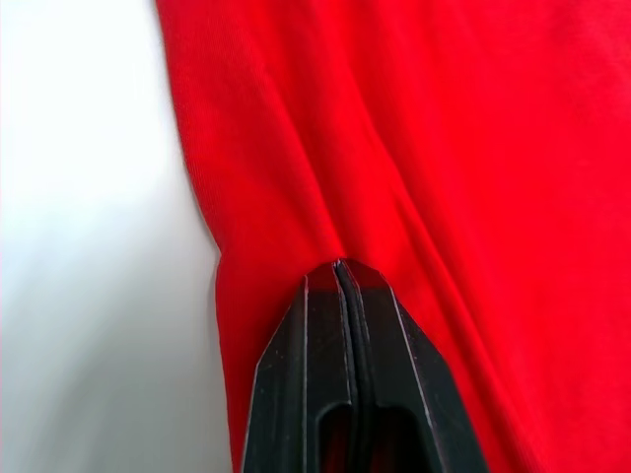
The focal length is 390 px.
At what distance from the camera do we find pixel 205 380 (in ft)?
0.28

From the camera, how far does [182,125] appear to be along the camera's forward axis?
0.10m

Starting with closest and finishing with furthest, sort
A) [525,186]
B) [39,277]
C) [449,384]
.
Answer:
1. [449,384]
2. [39,277]
3. [525,186]

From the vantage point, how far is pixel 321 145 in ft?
0.32

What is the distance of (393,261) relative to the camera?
0.10m

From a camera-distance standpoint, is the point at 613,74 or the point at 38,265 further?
the point at 613,74

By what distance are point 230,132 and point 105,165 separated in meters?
0.03

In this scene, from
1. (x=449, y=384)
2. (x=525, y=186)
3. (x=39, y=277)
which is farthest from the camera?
(x=525, y=186)

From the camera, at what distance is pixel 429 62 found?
0.372 ft

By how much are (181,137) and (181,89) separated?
1.3 centimetres

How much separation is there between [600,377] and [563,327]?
1.5 cm

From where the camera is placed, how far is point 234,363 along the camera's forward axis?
86 mm

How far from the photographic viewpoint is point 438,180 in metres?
0.10

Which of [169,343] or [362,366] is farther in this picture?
[169,343]

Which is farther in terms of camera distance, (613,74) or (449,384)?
(613,74)

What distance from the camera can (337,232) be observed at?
9.6 cm

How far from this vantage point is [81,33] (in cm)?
10.0

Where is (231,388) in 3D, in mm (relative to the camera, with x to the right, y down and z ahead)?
(-19, 34, 86)

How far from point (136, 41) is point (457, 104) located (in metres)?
0.09

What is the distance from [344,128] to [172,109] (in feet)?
0.14

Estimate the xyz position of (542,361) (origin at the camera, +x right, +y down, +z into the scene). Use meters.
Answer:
(0.059, 0.033, 0.099)

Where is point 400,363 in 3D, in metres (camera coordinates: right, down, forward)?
(0.013, 0.020, 0.061)

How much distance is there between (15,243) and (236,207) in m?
0.05
